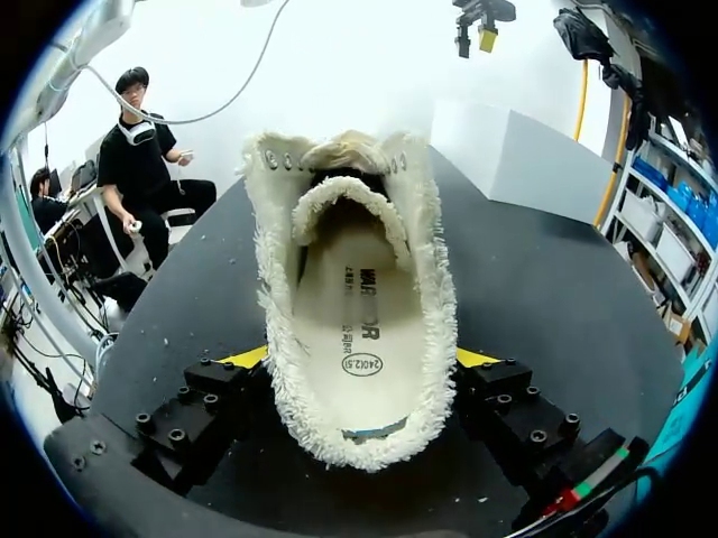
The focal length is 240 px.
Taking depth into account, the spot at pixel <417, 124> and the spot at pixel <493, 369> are 154.0cm apart.
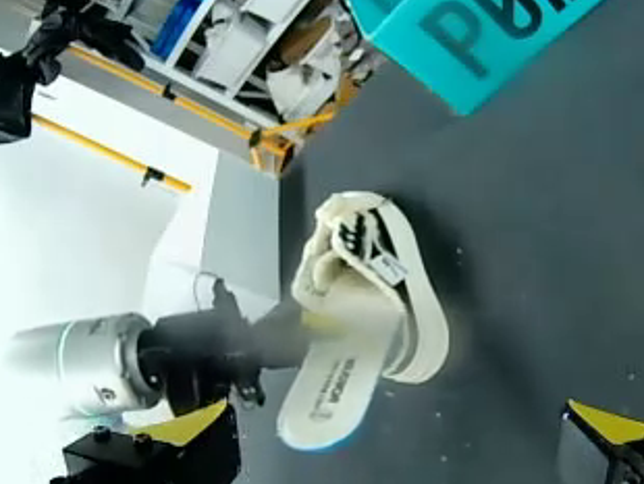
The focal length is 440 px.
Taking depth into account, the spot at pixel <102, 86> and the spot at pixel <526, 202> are 246.2cm apart.
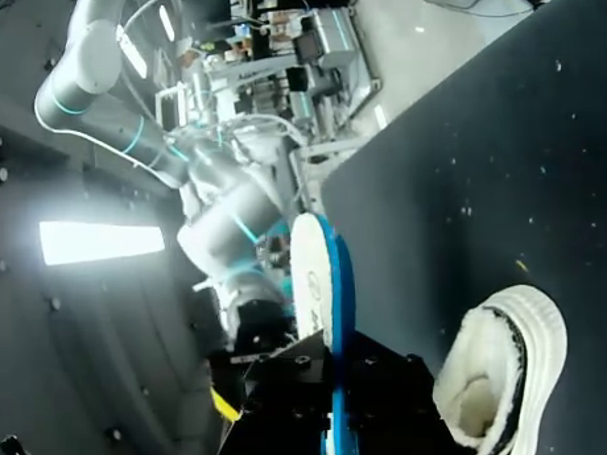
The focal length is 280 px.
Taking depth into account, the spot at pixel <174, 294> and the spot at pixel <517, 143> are 483.5cm apart.
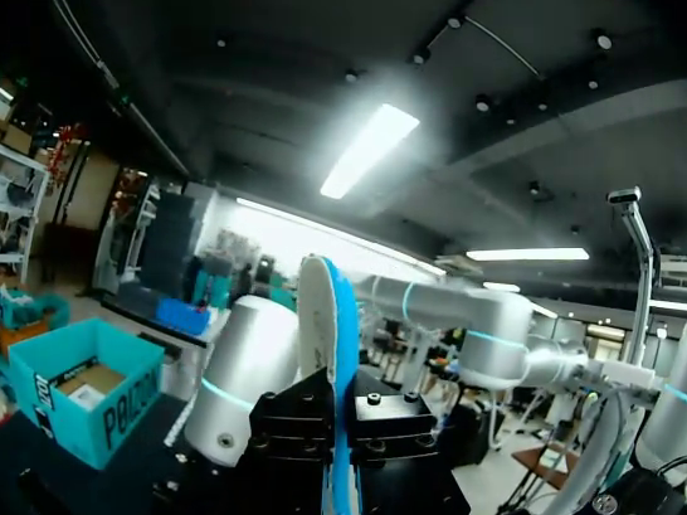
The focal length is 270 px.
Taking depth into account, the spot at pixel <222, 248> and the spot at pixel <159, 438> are 419.6cm apart.
